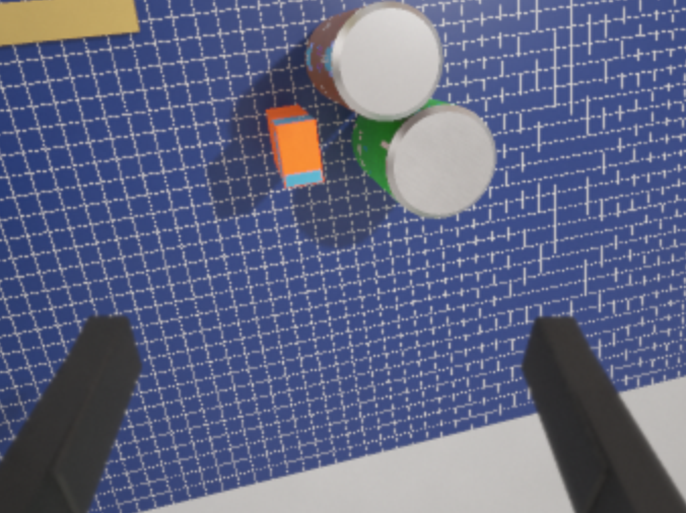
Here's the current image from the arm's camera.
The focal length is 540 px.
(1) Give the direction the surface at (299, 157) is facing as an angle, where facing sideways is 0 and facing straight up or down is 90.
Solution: 90°.
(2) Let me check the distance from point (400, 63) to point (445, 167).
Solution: 2.9 in.
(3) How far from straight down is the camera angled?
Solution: 24°.
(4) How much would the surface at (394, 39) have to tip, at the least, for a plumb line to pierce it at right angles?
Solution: 0°.
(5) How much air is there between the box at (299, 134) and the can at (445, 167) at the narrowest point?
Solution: 1.5 in.
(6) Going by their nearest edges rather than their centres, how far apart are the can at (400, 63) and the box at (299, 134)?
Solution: 0.7 in.
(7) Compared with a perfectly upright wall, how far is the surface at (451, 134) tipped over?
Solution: 90°.
